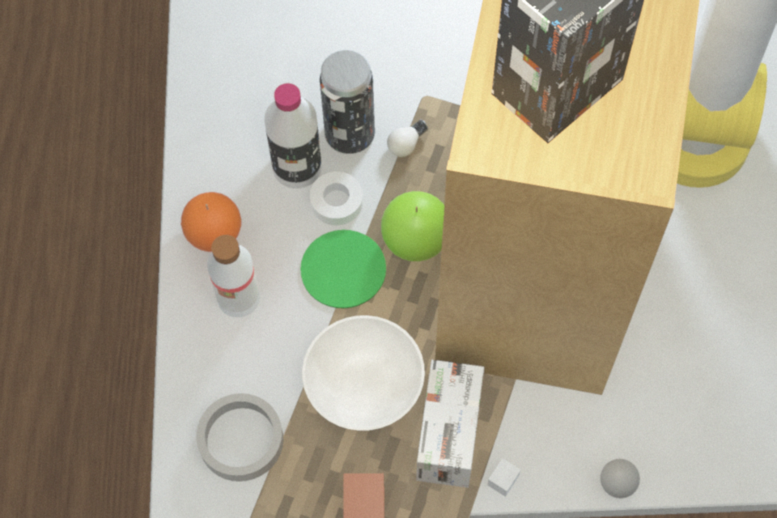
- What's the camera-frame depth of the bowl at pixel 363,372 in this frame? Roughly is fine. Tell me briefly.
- Roughly 1.6 m from the viewpoint.
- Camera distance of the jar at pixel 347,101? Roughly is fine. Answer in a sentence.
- The camera is 1.6 m from the jar at pixel 347,101.
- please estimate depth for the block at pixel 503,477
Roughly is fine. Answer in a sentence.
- It's 1.5 m away.
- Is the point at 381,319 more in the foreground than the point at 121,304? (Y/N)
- Y.
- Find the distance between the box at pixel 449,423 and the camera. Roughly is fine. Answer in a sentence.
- I'd estimate 1.5 m.
